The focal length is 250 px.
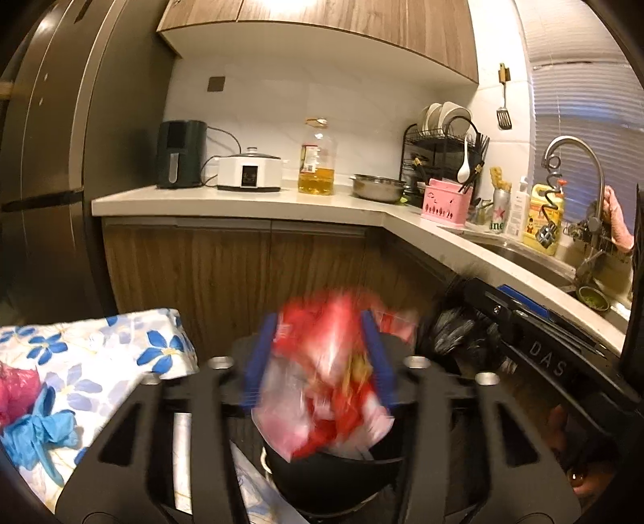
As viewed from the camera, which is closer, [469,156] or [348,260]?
[348,260]

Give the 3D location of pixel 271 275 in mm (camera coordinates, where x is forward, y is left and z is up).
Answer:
(751, 151, -58)

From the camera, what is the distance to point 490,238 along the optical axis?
68.7 centimetres

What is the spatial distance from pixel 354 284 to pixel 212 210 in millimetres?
508

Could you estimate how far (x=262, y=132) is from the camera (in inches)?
42.56

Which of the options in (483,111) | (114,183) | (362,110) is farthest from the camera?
(362,110)

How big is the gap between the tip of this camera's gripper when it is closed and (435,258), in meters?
0.41

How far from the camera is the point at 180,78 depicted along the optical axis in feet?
2.90

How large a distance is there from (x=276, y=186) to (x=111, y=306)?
2.697 feet

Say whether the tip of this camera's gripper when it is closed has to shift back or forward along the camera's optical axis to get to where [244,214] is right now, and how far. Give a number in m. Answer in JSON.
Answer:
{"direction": "forward", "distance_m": 0.531}

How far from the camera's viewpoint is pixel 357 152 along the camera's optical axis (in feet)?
3.95

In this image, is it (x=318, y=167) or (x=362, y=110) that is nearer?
(x=318, y=167)

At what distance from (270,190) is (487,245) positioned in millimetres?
817

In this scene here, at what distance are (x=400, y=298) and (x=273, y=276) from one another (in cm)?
38.4

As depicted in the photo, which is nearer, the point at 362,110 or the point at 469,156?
the point at 469,156

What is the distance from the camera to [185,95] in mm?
927

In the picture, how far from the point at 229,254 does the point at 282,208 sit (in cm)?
21.3

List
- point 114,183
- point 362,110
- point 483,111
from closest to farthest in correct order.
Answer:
1. point 114,183
2. point 483,111
3. point 362,110

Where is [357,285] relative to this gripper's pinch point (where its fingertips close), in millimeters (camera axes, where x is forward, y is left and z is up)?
(691, -128, -63)

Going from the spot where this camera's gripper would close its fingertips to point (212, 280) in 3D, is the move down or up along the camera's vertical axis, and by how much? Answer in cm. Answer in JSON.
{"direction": "down", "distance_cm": 4.0}

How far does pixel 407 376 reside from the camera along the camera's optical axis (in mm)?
74

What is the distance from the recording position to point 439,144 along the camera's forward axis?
1.02 meters

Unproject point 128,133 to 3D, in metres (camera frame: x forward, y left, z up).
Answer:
(0.661, 0.766, 0.493)

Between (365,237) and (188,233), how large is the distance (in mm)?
550

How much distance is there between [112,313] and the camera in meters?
0.67

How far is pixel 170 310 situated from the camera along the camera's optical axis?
1.317 ft

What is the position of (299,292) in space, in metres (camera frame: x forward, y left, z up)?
(0.789, 0.066, -0.114)
